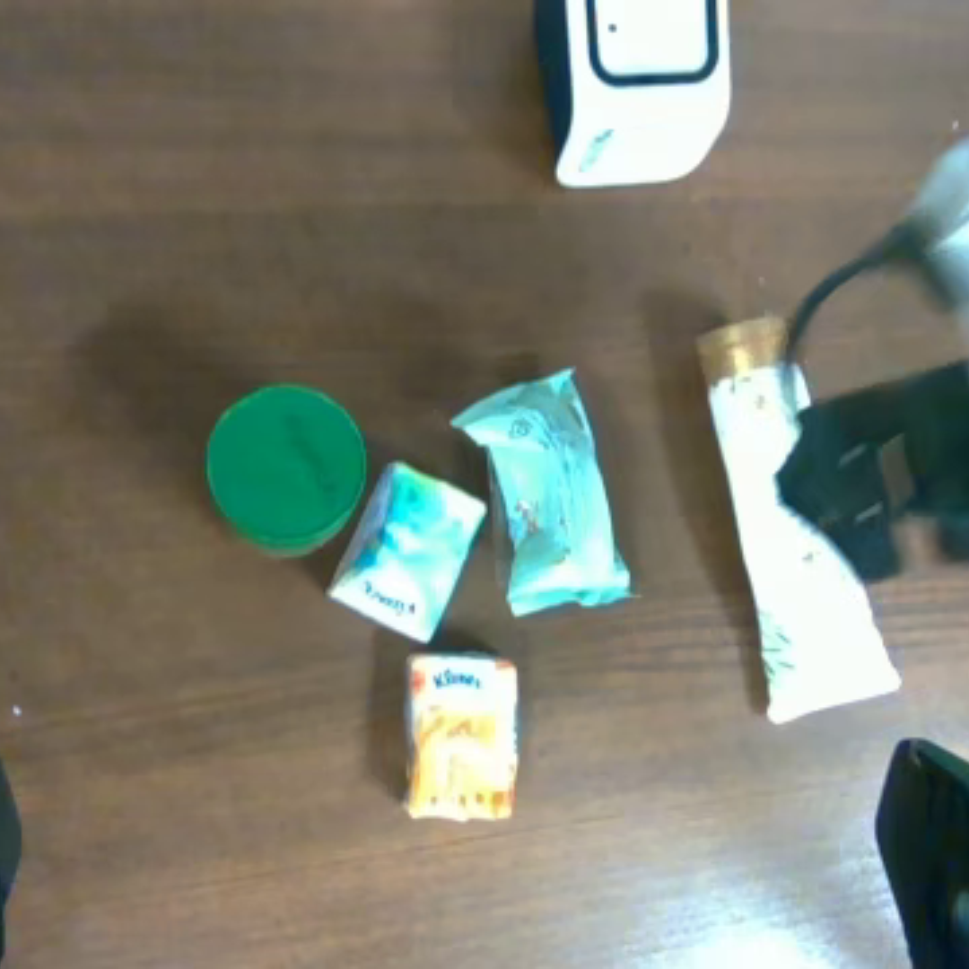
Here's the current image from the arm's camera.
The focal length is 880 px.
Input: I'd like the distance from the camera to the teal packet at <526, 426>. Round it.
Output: 42 centimeters
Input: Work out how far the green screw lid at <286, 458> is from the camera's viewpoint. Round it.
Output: 36 centimeters
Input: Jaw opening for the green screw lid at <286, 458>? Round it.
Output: 6 centimeters
